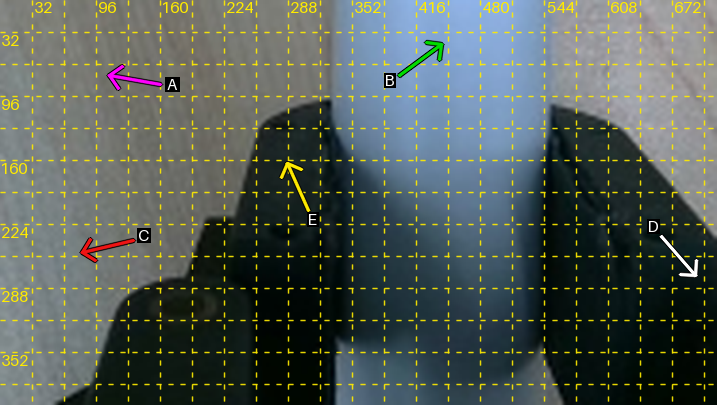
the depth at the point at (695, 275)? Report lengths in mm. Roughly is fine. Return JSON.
{"value_mm": 72}
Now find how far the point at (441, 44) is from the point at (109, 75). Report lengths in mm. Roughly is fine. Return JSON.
{"value_mm": 49}
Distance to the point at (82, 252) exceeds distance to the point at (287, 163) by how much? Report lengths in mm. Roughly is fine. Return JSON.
{"value_mm": 30}
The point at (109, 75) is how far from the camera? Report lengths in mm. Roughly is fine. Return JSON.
{"value_mm": 110}
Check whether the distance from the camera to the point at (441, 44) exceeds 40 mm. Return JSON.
{"value": true}
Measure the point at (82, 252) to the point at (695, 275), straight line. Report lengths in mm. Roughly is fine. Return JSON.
{"value_mm": 79}
